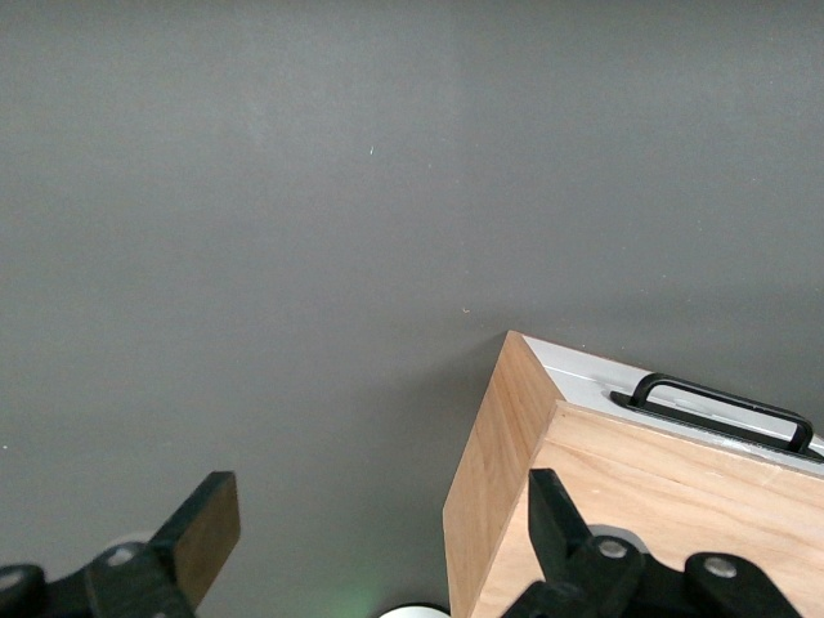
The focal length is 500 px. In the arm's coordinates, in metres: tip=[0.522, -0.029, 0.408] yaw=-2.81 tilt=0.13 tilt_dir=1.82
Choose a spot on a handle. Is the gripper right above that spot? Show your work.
Handle: at (728, 410)
Spot straight below the gripper: (410, 290)
Error right in the picture ≈ 0.304 m
Error up in the picture ≈ -0.099 m
Picture right, in the arm's axes = (cos(yaw), sin(yaw)) = (cos(-2.81), sin(-2.81)) = (-0.946, -0.326)
Picture up, in the arm's axes = (-sin(yaw), cos(yaw)) = (0.326, -0.946)
Move = error right × picture right + error up × picture up = 0.304 × (-0.946, -0.326) + (-0.099) × (0.326, -0.946) = (-0.320, -0.005) m
Target = tip + move = (0.522, -0.029) + (-0.320, -0.005) = (0.202, -0.034) m
Distance to move = √((-0.320)² + (-0.005)²) = 0.320 m
Lined up (within 0.02 m)? 0.320 ≥ 0.02, so no
